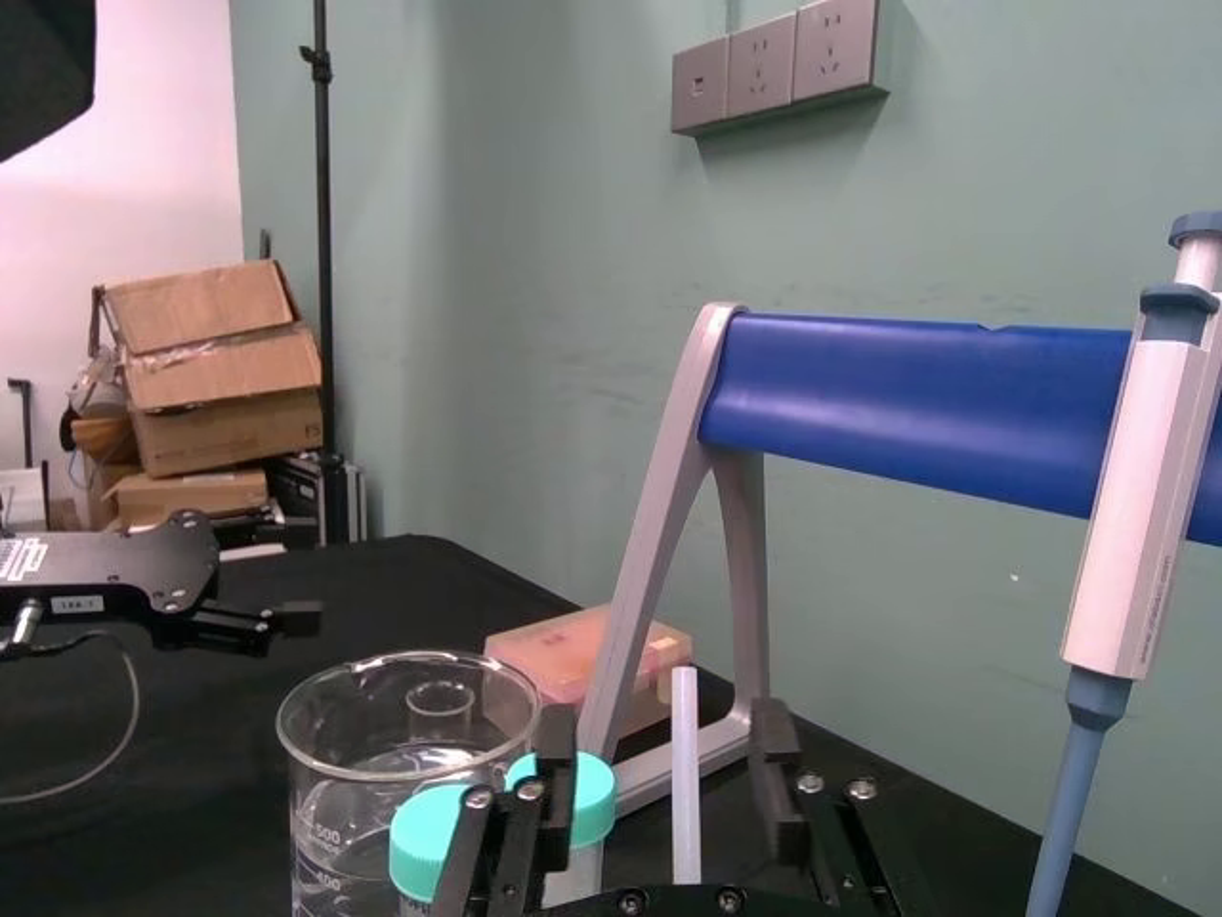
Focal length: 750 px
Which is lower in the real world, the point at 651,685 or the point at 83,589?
point at 651,685

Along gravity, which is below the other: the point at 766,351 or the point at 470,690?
point at 470,690

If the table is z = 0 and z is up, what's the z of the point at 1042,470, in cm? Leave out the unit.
21.7

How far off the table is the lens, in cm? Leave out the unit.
26.3

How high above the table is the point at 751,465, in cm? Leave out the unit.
18.6

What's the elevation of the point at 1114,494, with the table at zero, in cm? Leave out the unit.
21.9

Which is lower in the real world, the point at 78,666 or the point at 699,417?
point at 78,666

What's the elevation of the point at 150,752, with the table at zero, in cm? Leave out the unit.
0.0

